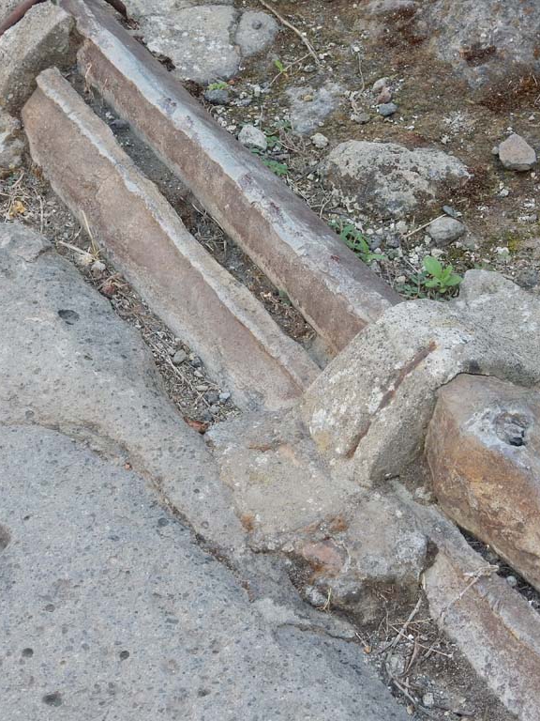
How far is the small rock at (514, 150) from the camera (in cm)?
287.6
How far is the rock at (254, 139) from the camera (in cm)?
250.4
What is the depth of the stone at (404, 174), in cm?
239.9
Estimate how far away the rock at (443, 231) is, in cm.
233.7
